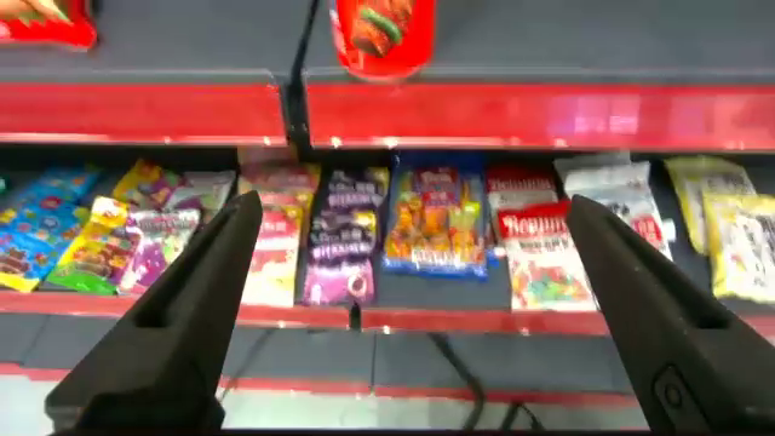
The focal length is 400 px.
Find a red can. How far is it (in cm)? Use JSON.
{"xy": [383, 28], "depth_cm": 22.1}
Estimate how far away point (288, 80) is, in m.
0.262
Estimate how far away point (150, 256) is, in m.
0.650
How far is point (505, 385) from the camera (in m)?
0.912
